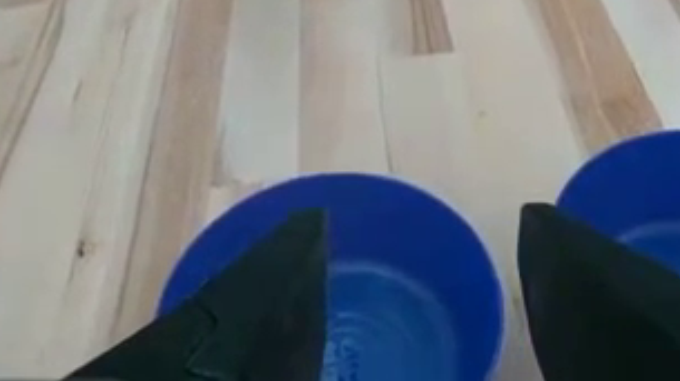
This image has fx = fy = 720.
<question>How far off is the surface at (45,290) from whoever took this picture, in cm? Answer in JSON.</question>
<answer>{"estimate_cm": 33.7}</answer>
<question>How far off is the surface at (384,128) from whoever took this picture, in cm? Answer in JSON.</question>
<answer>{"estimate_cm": 37.1}</answer>
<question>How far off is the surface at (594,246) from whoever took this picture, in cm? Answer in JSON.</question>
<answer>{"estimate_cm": 8.9}</answer>
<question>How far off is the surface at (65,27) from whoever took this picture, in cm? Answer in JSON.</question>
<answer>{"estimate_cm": 47.2}</answer>
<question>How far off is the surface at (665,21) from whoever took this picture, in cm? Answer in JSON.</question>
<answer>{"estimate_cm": 39.2}</answer>
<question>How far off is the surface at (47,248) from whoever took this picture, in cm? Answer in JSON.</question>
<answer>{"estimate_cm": 35.2}</answer>
